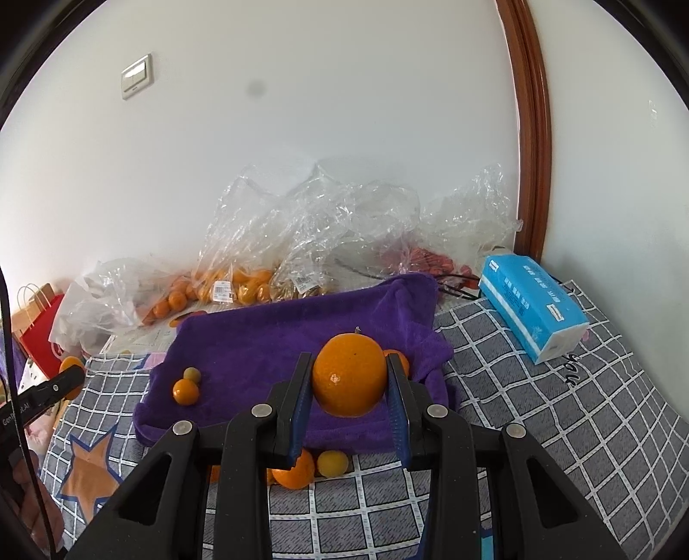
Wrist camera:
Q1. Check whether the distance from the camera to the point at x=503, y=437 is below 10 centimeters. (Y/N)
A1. Y

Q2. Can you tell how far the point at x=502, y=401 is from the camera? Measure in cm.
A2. 21.8 centimeters

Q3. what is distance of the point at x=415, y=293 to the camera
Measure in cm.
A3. 35.7 centimeters

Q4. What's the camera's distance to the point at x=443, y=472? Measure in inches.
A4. 2.0 inches

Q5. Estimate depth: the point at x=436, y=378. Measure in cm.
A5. 23.0 centimeters

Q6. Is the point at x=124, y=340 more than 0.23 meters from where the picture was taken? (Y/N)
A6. Y

